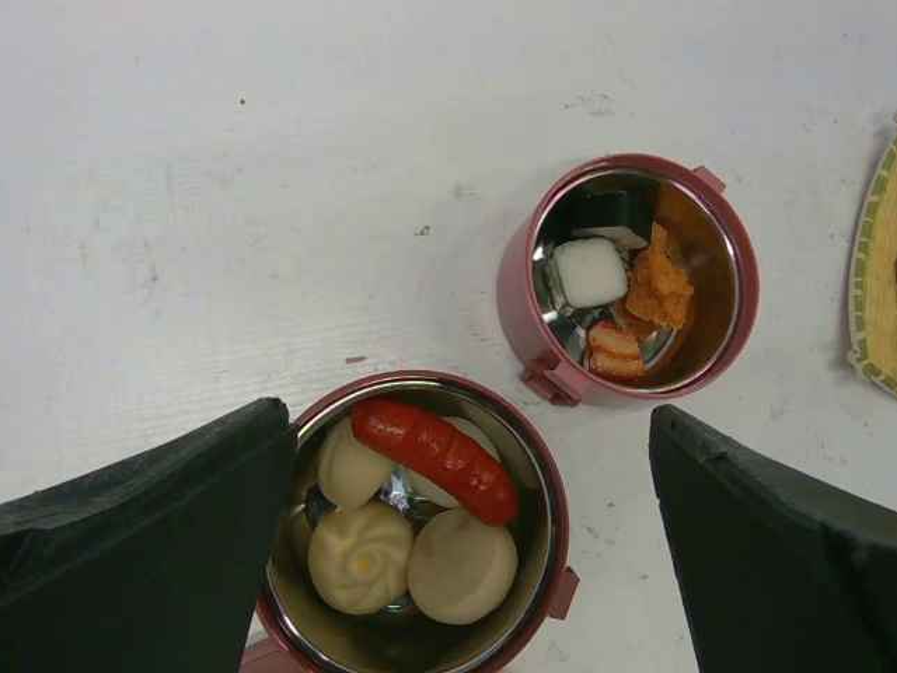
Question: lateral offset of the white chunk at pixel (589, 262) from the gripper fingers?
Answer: 65 millimeters right.

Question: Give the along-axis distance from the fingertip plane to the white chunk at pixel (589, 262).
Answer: 194 millimeters.

